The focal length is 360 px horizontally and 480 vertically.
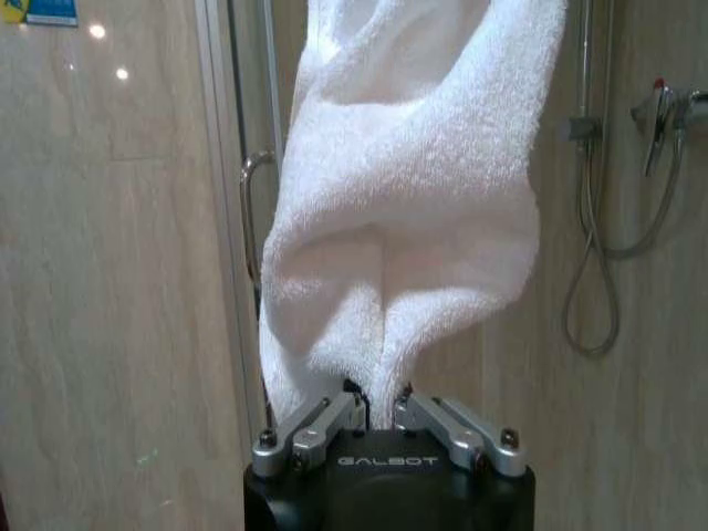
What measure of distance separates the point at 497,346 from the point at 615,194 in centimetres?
52.2

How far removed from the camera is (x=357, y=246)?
195 millimetres

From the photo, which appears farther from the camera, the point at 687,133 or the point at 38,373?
the point at 38,373

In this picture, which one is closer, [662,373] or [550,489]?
[662,373]

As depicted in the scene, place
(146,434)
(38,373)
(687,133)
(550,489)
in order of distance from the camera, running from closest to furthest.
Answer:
(687,133) → (38,373) → (146,434) → (550,489)

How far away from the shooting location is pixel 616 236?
33.28 inches

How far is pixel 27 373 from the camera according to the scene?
2.518 feet

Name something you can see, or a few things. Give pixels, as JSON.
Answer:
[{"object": "towel", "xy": [409, 220]}]

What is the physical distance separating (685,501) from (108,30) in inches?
56.47

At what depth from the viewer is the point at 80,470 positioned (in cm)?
82.9

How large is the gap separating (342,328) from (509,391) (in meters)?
1.15

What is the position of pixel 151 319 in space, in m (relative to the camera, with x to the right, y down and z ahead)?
(-0.499, 0.085, 0.851)

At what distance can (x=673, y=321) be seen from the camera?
762 millimetres

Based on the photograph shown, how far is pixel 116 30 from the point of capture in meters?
0.77

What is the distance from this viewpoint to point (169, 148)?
829mm

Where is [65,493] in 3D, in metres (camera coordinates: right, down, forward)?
(-0.679, 0.383, 0.823)

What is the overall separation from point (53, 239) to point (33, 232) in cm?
3.3

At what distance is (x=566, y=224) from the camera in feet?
3.14
